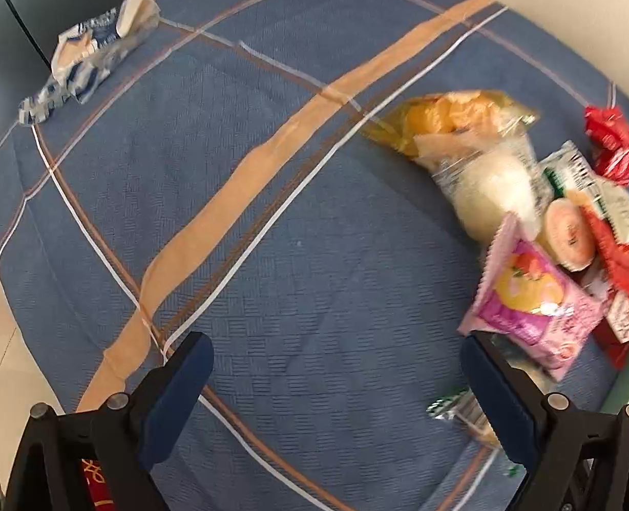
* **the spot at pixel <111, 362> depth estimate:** 16.7 cm
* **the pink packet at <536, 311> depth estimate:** 12.8 cm
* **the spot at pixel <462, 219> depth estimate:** 16.6 cm
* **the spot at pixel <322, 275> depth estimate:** 18.2 cm
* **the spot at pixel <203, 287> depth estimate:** 18.2 cm
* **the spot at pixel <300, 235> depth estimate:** 19.0 cm
